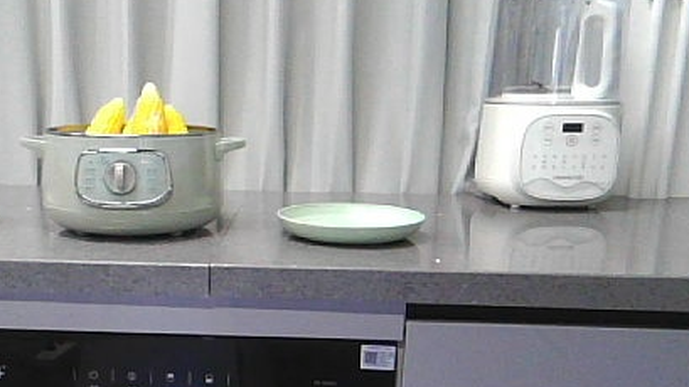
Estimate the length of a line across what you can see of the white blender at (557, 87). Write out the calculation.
True size ≈ 20.6 cm
Endpoints: (489, 83), (617, 91)
Apparent size = √((617 - 489)² + (91 - 83)²) = 128 px
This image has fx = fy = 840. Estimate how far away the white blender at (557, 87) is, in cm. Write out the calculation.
Depth = focal length × true size / apparent size = 840 × 20.6 / 128 = 135.2 cm
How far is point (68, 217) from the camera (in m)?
1.077
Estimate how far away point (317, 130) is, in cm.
153.4
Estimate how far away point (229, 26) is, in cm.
149.6
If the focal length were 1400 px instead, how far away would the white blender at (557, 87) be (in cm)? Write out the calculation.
Depth = focal length × true size / apparent size = 1400 × 20.6 / 128 = 225.3 cm
